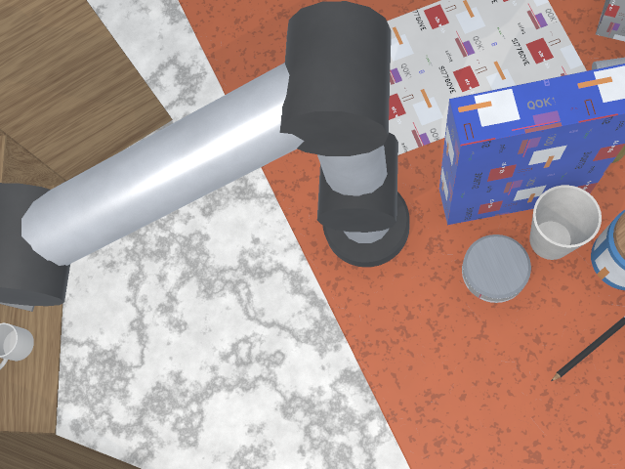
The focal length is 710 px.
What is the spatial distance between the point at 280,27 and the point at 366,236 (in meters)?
0.39

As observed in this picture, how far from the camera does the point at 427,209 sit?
97.7 cm

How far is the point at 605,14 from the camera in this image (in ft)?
3.18

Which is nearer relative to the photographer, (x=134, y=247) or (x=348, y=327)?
(x=348, y=327)

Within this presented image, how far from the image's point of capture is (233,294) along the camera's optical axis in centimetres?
173.6

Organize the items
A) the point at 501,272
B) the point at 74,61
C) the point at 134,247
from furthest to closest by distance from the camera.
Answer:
the point at 134,247, the point at 74,61, the point at 501,272

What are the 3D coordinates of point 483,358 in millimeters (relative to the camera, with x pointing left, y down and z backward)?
(-220, 159, -910)

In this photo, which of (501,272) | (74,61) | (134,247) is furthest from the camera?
(134,247)

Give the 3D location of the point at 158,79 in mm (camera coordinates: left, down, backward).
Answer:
(421, -424, -1940)

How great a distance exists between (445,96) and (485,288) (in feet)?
0.97

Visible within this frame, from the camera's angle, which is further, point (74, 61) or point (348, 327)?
point (74, 61)

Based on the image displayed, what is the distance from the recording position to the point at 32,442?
1.48 m

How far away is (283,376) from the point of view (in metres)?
1.66

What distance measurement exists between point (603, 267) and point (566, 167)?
15.0 cm

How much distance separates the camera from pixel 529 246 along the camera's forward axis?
944mm

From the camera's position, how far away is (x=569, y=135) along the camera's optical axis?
2.399 feet

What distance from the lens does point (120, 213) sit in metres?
0.62

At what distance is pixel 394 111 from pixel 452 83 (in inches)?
3.72

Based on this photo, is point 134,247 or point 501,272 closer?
point 501,272

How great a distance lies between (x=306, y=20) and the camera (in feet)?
1.87

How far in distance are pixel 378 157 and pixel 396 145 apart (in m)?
0.12

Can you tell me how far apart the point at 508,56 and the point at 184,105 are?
108.6 cm

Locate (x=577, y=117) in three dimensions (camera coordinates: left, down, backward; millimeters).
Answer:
(-264, -116, -705)
